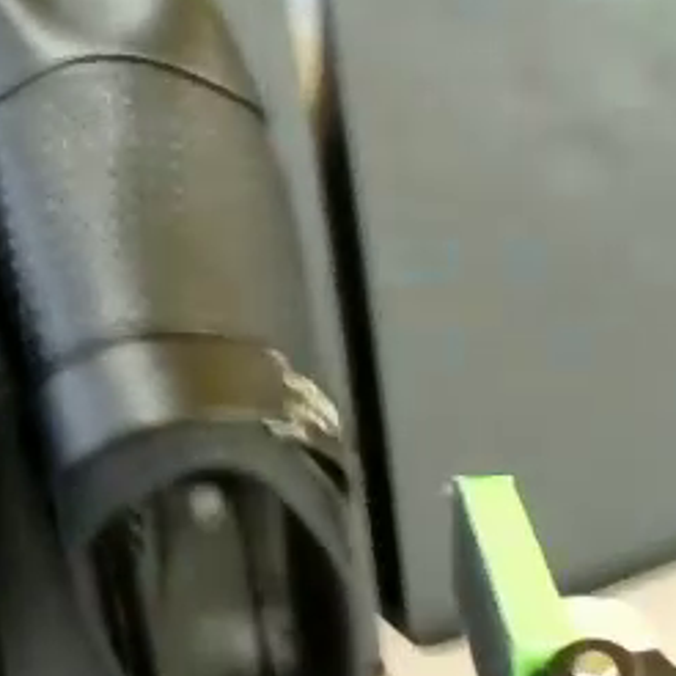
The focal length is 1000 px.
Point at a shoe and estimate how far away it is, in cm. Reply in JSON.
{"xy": [119, 158], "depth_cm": 24.0}
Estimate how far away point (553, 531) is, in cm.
33.5
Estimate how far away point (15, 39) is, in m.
0.253
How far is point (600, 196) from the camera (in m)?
0.329
